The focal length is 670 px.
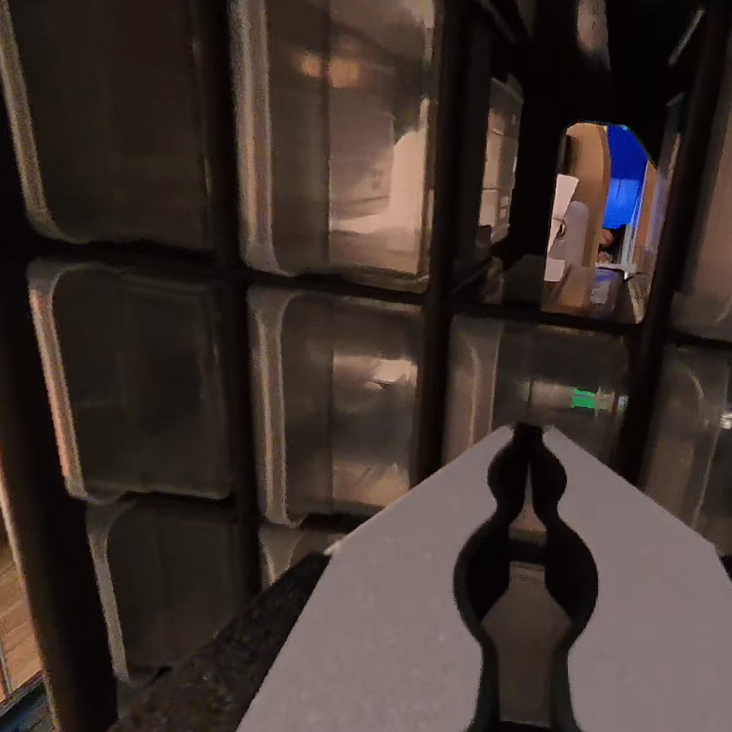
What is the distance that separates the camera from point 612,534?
0.302 ft

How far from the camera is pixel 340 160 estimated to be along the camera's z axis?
151 millimetres

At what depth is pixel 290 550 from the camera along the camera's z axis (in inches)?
6.82

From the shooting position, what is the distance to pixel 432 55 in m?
0.14

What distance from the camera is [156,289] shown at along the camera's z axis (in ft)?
0.56

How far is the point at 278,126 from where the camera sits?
0.15 meters

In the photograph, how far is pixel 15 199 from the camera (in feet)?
0.56
